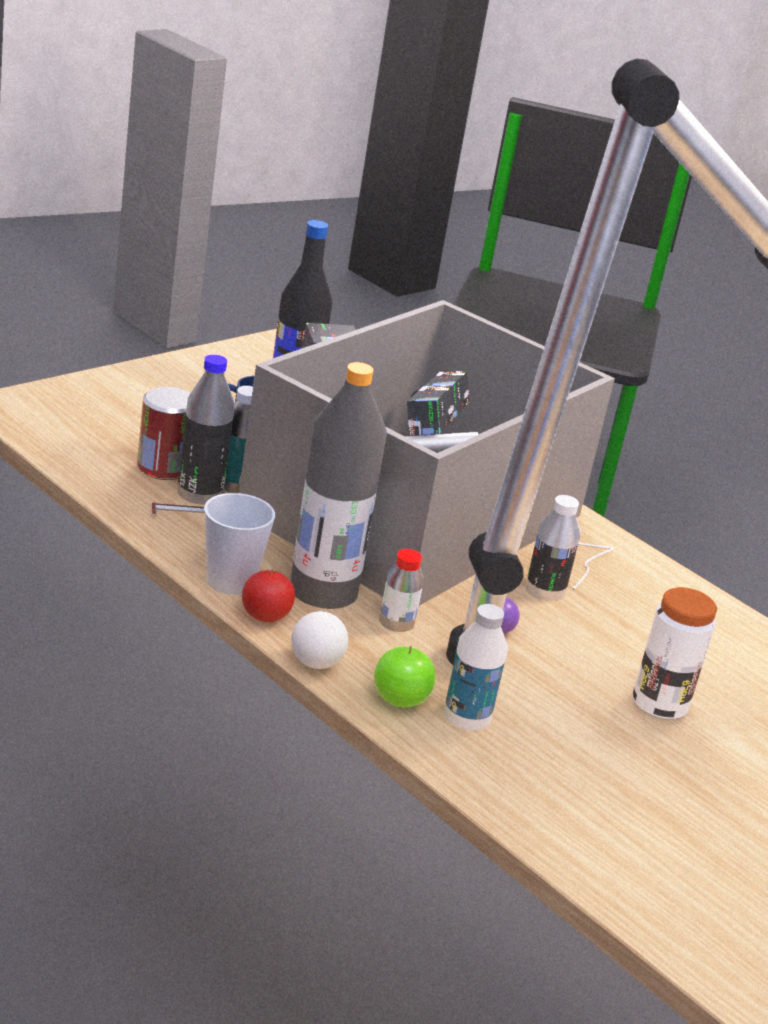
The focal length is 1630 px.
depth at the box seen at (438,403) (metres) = 2.11
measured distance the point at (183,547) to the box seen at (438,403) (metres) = 0.38
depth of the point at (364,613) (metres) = 2.04
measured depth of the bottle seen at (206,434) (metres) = 2.15
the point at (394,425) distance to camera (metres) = 2.41
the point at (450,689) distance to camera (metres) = 1.86
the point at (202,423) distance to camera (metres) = 2.14
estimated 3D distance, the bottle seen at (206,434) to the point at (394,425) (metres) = 0.36
